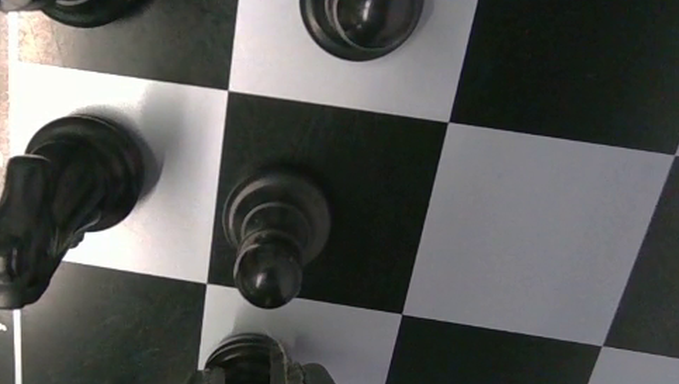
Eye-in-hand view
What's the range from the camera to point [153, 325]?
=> It's 9.8 centimetres away.
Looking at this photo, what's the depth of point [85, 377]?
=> Depth: 10.1 centimetres.
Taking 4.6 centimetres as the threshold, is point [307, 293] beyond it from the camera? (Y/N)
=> Y
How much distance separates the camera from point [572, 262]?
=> Around 9.6 centimetres.
